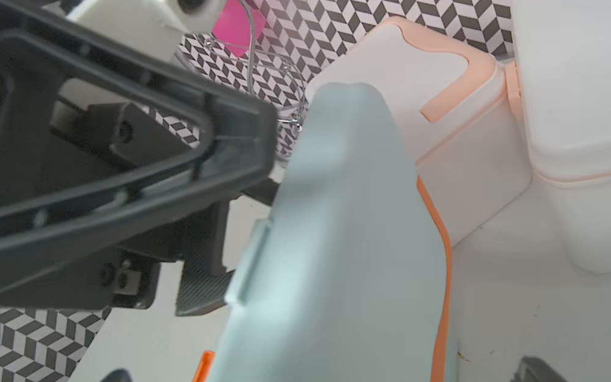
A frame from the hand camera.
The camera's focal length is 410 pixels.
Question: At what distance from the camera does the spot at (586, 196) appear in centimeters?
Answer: 27.0 centimetres.

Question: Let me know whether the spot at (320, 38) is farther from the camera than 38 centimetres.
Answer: Yes.

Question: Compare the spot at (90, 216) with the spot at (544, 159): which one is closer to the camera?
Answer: The spot at (90, 216).

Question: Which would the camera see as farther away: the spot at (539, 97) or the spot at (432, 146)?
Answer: The spot at (432, 146).

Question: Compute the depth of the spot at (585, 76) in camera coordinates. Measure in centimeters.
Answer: 26.1 centimetres.

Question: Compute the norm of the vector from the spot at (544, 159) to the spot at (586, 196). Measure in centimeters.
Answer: 3.6 centimetres.

